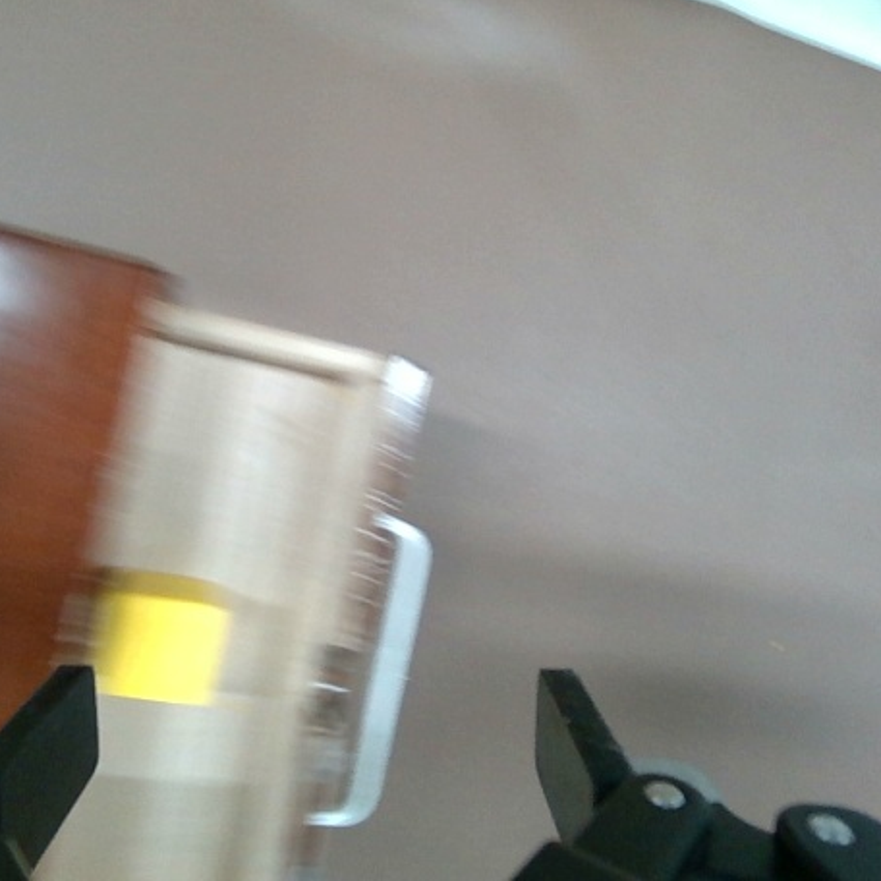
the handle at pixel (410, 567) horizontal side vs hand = right
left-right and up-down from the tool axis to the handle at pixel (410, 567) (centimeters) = right: 4.4, then down: 7.4
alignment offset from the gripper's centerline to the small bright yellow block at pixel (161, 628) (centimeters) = left: 9.0, then down: 5.6
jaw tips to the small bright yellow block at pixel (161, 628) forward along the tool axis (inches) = 7.9
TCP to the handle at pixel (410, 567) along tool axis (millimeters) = 378
